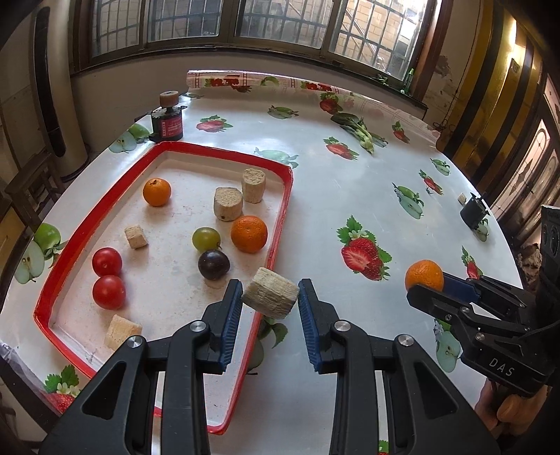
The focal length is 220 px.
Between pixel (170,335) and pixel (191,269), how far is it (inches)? 2.6
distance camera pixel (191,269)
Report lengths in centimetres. 19.5
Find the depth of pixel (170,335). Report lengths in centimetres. 15.2
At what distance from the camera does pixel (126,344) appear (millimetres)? 61
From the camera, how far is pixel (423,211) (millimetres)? 328
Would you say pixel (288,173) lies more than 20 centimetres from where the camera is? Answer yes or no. Yes.
